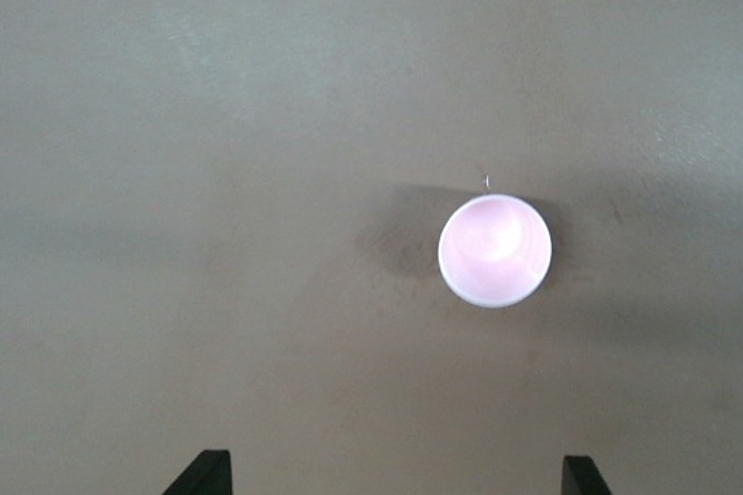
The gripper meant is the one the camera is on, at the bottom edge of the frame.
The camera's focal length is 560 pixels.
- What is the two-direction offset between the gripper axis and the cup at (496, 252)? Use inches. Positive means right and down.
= (2.3, -2.2)
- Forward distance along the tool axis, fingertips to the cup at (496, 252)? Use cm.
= 27.2
